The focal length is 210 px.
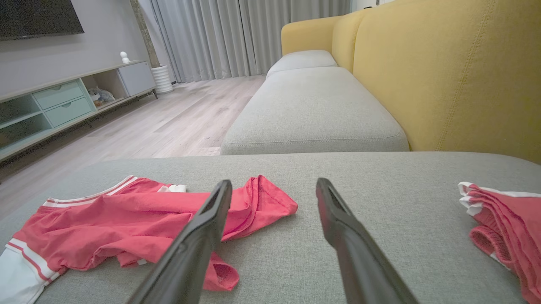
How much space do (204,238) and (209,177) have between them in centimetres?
33.0

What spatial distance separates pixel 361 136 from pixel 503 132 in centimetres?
29.4

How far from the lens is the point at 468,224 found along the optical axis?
0.803 feet

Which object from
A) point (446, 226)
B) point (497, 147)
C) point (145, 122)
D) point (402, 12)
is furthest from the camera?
point (145, 122)

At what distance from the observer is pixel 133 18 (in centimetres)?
276.9

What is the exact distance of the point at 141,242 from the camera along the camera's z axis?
23.2cm

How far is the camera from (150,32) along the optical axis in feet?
10.160

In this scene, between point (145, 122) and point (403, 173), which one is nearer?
point (403, 173)

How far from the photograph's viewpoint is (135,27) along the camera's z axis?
280.4 centimetres

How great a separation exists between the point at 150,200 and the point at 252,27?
362.3 centimetres

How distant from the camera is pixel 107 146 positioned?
160.9 cm

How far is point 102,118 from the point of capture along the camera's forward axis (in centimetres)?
233.1

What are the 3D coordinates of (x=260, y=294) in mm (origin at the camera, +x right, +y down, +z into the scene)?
(-10, 126, 208)

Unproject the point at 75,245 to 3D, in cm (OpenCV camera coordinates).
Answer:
(-24.7, 9.6, 25.3)

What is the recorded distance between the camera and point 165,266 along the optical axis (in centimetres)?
6.2

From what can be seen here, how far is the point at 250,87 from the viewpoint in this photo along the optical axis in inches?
108.97

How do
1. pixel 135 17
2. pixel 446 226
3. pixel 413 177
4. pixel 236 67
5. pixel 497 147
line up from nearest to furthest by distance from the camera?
pixel 446 226
pixel 413 177
pixel 497 147
pixel 135 17
pixel 236 67

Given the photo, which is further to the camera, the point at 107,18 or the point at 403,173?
the point at 107,18

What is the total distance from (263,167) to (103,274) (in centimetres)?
28.2

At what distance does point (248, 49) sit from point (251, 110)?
10.117 ft

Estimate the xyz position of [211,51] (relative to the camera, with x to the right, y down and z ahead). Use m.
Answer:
(-0.986, -1.945, 3.404)

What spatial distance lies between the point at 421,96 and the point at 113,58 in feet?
10.687

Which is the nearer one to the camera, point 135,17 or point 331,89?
point 331,89
